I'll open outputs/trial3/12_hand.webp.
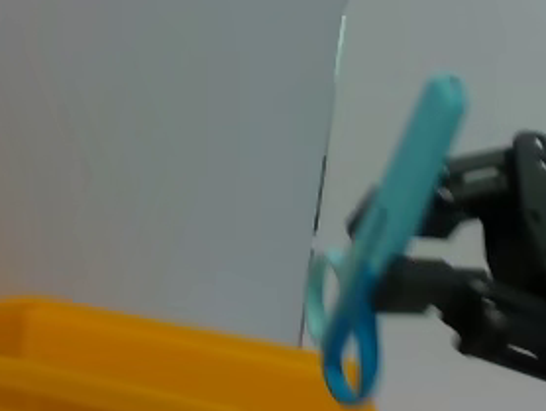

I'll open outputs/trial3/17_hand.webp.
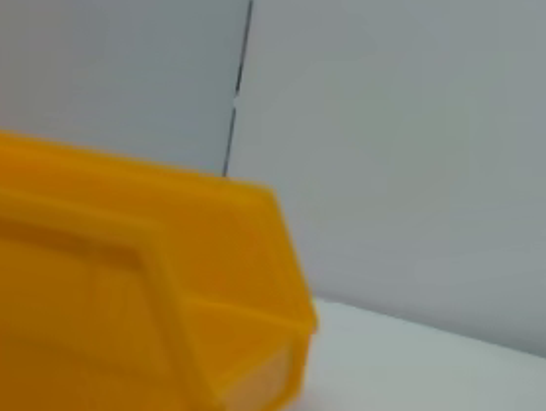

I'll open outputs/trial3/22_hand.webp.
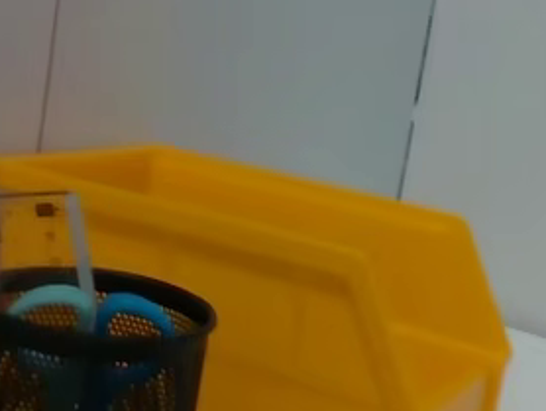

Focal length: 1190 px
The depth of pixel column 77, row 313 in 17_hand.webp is 475 mm.
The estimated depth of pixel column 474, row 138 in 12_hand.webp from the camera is 850 mm.
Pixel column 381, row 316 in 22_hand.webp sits 466 mm from the camera.
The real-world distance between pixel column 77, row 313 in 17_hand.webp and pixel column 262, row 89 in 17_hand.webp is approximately 458 mm.
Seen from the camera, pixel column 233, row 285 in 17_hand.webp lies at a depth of 591 mm.
